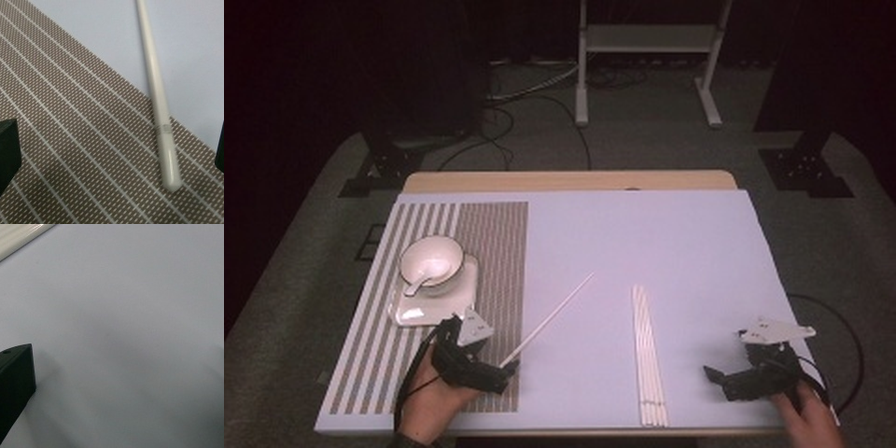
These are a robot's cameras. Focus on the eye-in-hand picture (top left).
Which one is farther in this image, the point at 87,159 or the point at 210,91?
the point at 210,91

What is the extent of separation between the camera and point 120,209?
0.323ft

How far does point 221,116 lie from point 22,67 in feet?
0.433

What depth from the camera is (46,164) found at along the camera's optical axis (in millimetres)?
107

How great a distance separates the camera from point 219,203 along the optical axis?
101mm

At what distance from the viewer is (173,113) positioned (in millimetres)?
124

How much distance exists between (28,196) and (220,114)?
0.117 metres

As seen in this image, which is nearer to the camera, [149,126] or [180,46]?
[149,126]

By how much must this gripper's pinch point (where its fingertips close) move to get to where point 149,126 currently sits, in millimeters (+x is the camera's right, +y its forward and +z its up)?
(19, 5, -1)

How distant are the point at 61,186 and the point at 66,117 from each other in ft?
0.130

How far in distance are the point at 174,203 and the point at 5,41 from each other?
15.6 centimetres

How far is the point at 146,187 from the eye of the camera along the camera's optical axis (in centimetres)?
10.3

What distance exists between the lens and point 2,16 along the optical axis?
162 mm

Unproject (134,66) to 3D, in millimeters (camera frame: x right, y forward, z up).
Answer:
(15, 140, 31)

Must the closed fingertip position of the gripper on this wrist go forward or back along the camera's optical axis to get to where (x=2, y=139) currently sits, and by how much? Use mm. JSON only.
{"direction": "back", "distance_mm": 42}

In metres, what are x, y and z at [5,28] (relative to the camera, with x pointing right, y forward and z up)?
(-0.085, 0.155, 0.066)

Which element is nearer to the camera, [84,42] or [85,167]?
[85,167]

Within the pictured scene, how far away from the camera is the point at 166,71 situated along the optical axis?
13.8cm

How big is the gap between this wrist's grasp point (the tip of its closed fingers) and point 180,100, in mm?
45

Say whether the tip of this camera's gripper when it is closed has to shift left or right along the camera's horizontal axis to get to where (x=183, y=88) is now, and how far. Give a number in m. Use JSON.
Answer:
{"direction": "right", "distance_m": 0.043}

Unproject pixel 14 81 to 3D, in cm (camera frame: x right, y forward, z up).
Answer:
(-6.6, 13.2, 2.0)

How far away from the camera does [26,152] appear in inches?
4.34

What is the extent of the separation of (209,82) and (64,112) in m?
0.094

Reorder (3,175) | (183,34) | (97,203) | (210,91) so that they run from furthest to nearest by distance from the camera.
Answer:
1. (183,34)
2. (210,91)
3. (97,203)
4. (3,175)

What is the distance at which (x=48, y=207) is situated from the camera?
98mm

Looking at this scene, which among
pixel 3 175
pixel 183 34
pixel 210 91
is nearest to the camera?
pixel 3 175

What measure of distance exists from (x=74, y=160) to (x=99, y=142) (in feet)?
0.055
